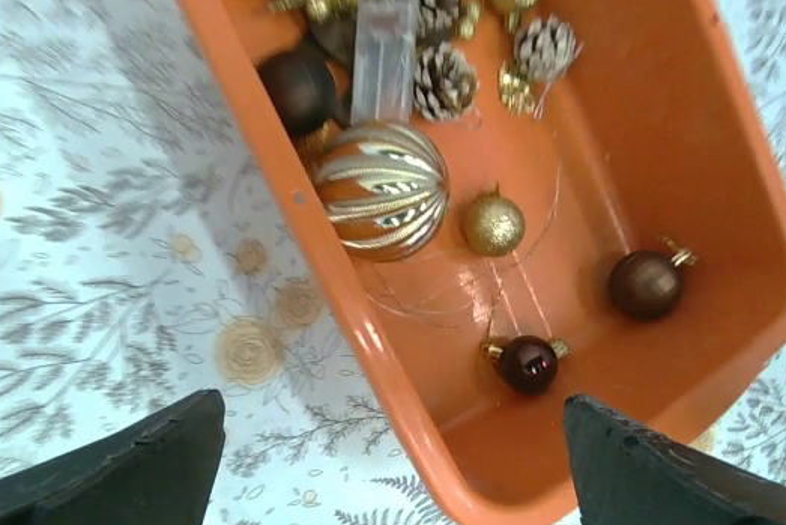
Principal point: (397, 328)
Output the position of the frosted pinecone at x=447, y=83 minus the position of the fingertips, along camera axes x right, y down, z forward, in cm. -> (3.1, -16.3, 19.3)
